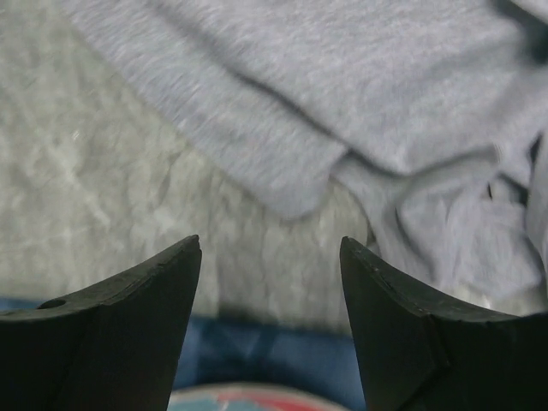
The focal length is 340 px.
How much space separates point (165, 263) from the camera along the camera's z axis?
4.29 inches

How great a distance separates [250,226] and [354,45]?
10.0cm

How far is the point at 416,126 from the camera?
162 mm

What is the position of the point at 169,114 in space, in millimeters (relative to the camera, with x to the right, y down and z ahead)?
(-53, -42, 159)

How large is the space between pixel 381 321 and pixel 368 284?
0.047 ft

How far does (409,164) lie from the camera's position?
0.160m

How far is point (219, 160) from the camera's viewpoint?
0.166 metres

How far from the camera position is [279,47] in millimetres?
150

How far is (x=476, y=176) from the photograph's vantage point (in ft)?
0.495

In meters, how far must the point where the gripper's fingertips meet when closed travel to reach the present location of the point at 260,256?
0.033

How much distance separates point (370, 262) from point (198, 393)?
0.119 metres

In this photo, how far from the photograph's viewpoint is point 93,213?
169 millimetres

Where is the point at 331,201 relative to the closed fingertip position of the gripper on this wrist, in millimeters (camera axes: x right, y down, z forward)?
(32, -20, 26)

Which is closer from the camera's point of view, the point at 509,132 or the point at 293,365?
the point at 509,132

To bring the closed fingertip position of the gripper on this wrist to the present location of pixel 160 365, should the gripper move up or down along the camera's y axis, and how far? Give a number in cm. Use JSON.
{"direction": "down", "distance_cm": 3.1}

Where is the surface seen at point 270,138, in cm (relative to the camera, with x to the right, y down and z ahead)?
(-0.5, -3.2, 16.4)

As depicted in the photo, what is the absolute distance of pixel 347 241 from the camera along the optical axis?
0.139 meters

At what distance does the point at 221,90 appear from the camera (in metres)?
0.158

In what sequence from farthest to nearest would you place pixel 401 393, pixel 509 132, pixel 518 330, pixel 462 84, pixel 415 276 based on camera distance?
pixel 415 276 → pixel 462 84 → pixel 509 132 → pixel 401 393 → pixel 518 330

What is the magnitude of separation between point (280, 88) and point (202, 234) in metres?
0.082

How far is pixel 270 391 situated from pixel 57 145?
0.160 meters

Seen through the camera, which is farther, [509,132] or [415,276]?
[415,276]

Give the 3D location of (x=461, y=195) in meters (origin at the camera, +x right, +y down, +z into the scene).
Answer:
(0.088, -0.004, 0.163)

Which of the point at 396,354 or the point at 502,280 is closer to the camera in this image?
the point at 396,354

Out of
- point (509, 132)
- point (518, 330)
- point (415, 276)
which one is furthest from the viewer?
point (415, 276)

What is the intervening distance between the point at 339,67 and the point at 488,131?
0.234 ft

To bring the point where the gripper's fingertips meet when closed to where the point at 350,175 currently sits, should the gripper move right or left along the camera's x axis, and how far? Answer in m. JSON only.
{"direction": "right", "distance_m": 0.041}
